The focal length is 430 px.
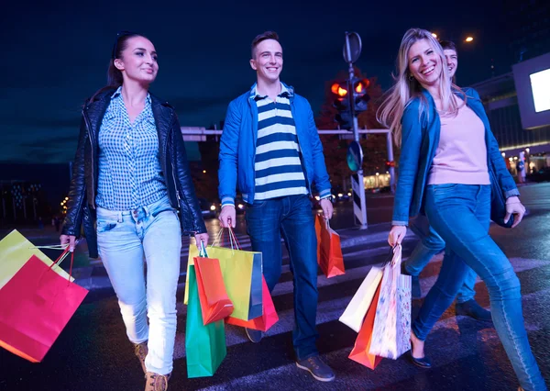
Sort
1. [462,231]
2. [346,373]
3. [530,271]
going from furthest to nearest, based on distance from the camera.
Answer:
1. [530,271]
2. [346,373]
3. [462,231]

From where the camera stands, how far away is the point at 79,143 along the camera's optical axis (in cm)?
270

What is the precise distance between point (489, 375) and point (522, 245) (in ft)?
17.8

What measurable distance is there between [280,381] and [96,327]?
252 centimetres

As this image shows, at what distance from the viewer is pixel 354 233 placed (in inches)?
404

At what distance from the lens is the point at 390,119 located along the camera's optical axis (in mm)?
3080

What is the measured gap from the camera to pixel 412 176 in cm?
264

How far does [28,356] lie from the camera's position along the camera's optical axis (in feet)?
6.97

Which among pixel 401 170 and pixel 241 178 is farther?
pixel 241 178

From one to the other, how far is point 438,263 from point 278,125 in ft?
14.1

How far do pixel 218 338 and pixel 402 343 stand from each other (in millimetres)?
1100

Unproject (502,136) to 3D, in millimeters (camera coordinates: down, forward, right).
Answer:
(-8426, 61500, 32464)

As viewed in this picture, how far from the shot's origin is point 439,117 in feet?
8.46

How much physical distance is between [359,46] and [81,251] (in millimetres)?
9725

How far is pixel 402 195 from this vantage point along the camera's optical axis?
2.64m

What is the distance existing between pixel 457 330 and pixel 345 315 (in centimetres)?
152

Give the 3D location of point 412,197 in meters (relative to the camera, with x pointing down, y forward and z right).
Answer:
(0.01, 2.68, 0.86)

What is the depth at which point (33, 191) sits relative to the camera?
215ft

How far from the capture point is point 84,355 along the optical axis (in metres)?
3.60

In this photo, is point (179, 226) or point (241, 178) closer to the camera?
point (179, 226)

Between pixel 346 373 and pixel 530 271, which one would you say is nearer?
pixel 346 373

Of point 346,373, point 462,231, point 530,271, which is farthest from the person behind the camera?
point 530,271

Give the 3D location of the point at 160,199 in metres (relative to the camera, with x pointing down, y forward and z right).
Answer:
(0.03, 2.66, -0.70)
